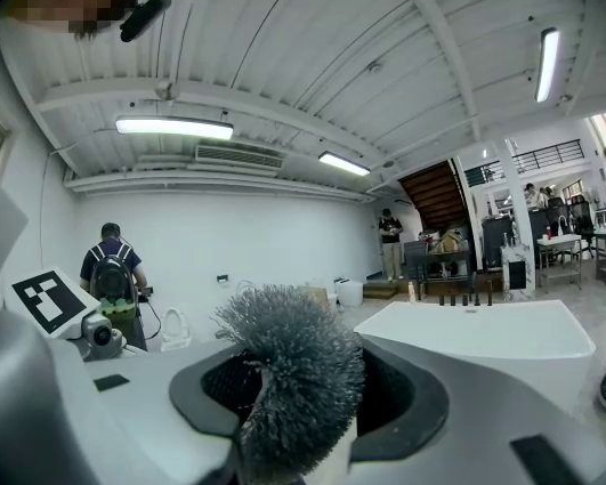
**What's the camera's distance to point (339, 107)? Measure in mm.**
approximately 1770 mm

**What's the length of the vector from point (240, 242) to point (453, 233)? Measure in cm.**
approximately 391 cm

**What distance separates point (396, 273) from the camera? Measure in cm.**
approximately 370 cm

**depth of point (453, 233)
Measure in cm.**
approximately 266 cm

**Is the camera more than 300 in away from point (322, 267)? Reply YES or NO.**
NO

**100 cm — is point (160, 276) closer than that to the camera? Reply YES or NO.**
NO

